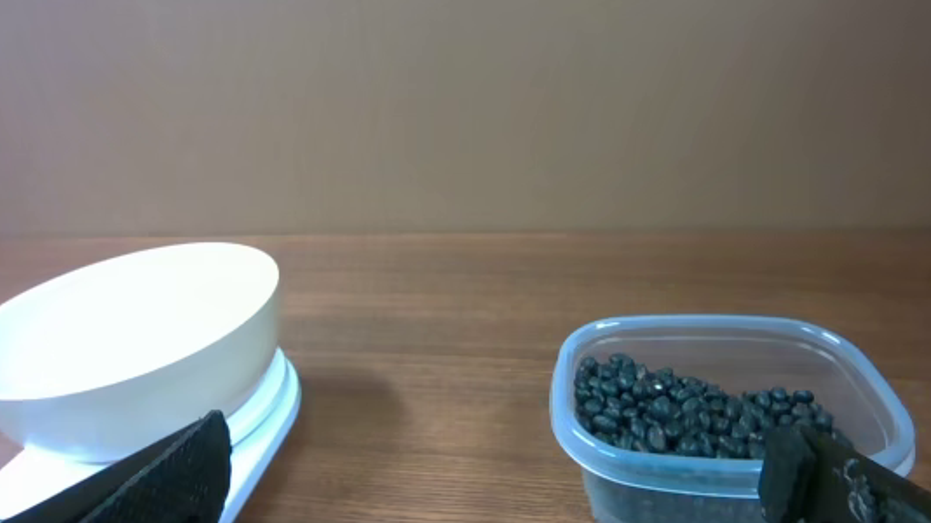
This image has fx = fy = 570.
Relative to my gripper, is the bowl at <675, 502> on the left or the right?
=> right
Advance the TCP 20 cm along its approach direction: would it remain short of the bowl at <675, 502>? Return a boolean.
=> false
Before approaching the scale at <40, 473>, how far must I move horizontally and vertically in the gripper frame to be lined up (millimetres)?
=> left by 264 mm / down by 180 mm
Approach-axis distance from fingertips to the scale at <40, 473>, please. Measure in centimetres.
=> 16.1 cm
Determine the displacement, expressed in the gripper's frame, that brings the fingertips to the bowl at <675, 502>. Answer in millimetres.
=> right by 73 mm / down by 134 mm / forward by 105 mm
